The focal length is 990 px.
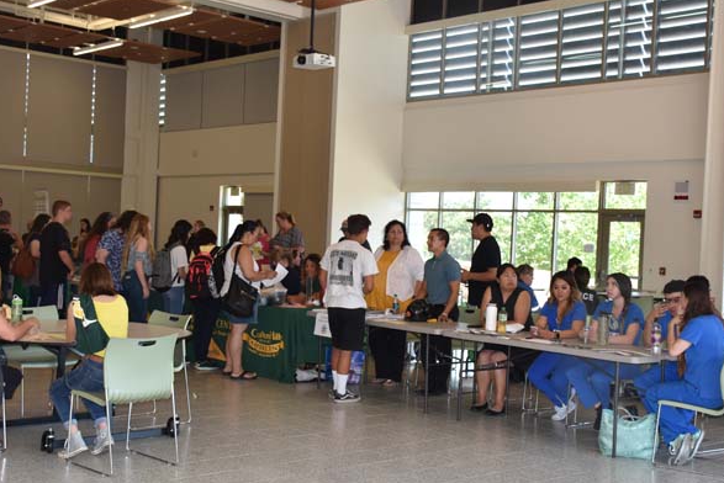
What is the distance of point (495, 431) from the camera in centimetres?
712

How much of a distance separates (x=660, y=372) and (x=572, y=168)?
6437 mm

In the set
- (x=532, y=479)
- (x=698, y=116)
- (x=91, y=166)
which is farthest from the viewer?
(x=91, y=166)

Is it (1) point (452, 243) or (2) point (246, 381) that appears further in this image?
(1) point (452, 243)

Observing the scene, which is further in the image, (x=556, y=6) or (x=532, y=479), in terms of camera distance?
(x=556, y=6)

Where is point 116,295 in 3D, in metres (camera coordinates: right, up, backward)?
(-1.46, -0.32, -5.85)

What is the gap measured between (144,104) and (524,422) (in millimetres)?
14469

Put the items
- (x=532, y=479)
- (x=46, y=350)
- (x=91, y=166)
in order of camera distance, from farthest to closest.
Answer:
(x=91, y=166) > (x=46, y=350) > (x=532, y=479)

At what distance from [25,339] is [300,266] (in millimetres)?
5394

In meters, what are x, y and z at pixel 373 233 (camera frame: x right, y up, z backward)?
(0.16, 0.12, -14.62)

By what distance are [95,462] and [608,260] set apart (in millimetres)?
8616

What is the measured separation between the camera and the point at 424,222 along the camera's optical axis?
48.8ft

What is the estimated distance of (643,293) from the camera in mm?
11513

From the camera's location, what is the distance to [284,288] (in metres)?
9.52

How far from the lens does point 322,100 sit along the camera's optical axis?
1423 centimetres

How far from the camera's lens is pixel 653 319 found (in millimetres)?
7302

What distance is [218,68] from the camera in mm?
18538

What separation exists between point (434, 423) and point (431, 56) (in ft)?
27.6

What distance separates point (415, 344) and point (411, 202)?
503 centimetres

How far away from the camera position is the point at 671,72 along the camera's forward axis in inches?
474

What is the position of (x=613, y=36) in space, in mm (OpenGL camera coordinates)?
(3185, 2602, -12645)

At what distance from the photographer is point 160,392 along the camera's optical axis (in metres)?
5.55

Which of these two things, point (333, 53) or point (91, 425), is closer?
point (91, 425)
